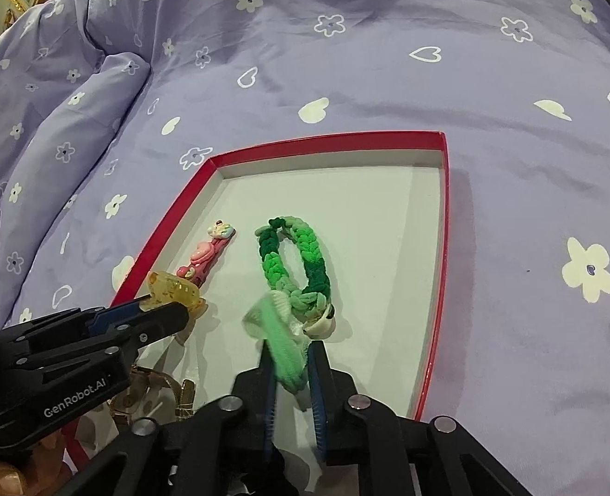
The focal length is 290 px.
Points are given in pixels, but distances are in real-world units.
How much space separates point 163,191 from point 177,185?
21mm

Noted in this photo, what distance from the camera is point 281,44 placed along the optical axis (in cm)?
32.4

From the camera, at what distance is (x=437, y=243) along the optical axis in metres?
0.15

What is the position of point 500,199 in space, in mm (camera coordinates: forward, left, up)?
(149, -124, 34)

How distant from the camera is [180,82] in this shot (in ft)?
1.43

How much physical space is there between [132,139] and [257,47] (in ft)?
0.94

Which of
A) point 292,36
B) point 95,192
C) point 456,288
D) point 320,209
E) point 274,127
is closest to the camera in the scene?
point 456,288

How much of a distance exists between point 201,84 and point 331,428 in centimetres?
49.9

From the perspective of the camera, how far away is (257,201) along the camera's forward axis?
23.0 cm

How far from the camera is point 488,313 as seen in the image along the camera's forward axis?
117 millimetres

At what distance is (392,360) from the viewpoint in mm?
121

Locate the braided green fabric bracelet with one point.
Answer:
(304, 262)

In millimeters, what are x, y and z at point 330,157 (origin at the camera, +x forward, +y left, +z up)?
(218, -21, 72)

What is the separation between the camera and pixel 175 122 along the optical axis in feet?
1.27

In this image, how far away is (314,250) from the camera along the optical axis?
0.542ft

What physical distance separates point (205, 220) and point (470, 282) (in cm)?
21.3

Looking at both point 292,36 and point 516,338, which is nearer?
point 516,338

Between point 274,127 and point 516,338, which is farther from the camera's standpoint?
point 274,127
